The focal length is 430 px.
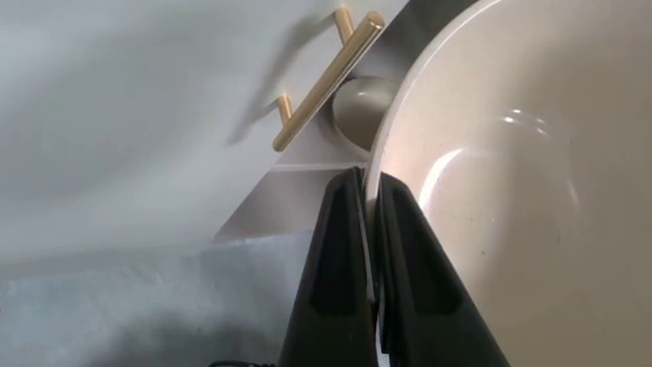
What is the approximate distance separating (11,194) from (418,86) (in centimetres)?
34.3

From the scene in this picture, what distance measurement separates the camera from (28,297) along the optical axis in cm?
67.6

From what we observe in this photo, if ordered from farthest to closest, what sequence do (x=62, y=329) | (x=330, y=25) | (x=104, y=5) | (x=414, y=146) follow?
1. (x=62, y=329)
2. (x=330, y=25)
3. (x=104, y=5)
4. (x=414, y=146)

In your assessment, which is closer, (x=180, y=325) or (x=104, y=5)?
(x=104, y=5)

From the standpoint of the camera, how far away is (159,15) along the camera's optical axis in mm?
216

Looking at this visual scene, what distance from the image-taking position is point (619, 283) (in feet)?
0.521

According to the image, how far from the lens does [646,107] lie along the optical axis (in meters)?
0.153

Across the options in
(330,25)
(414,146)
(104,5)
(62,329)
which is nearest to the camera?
(414,146)

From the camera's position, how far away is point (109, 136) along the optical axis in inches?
11.93

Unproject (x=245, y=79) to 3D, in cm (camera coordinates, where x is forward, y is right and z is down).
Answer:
(29.0, -5.4, -6.9)

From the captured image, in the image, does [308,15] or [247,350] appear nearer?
[308,15]

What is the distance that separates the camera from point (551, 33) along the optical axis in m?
0.144

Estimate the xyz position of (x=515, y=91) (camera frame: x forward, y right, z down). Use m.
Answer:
(0.163, 0.072, -0.035)

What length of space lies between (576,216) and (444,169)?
58 millimetres

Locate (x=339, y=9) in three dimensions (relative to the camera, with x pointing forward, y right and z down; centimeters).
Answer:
(25.4, 0.8, -10.1)

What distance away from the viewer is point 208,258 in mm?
841

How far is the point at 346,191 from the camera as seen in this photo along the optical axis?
10.8 centimetres

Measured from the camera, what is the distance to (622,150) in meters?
0.163

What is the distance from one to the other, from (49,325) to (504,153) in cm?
76.0

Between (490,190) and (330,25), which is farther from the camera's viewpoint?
(330,25)

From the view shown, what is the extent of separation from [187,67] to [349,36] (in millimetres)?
98

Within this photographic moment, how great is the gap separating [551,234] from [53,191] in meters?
0.364

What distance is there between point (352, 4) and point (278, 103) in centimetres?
10.2
